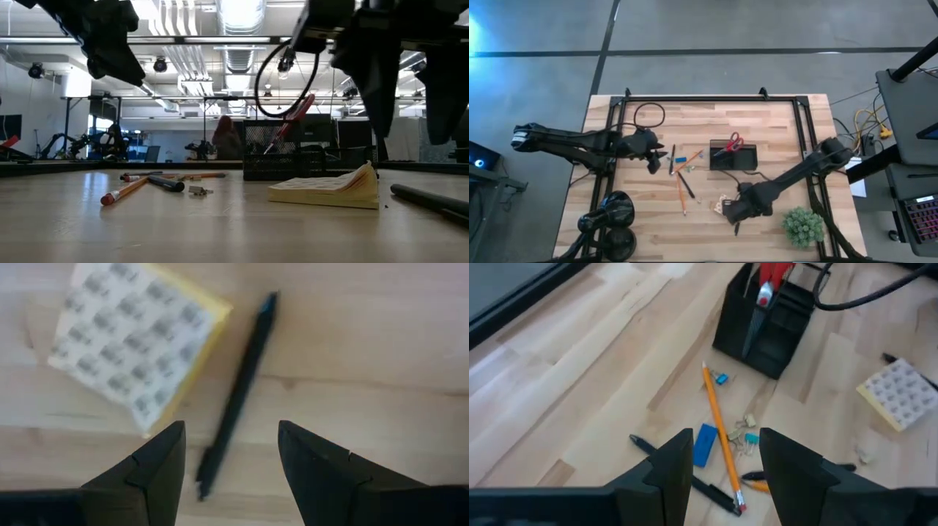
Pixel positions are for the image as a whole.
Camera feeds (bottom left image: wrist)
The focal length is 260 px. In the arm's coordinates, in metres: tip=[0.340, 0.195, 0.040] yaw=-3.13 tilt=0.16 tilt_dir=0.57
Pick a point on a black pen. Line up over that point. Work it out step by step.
Black pen: pixel (238, 392)
Going straight down, the gripper lands at: (242, 387)
Gap right in the image ~ -0.002 m
Gap up in the image ~ -0.004 m
Image right, in the arm's axes = (cos(yaw), sin(yaw)) = (cos(-3.13), sin(-3.13)) = (-1.000, -0.012)
Image up, in the arm's axes = (-sin(yaw), cos(yaw)) = (0.012, -1.000)
Move = gap right * image right + gap up * image up = -0.002 * (-1.000, -0.012) + (-0.004) * (0.012, -1.000) = (0.002, 0.004) m
Target = tip + move = (0.340, 0.195) + (0.002, 0.004) = (0.342, 0.199) m
Length of the move = sqrt(0.002**2 + 0.004**2) = 0.004 m
Lined up before moving (within 0.02 m)? 0.004 < 0.02, so yes
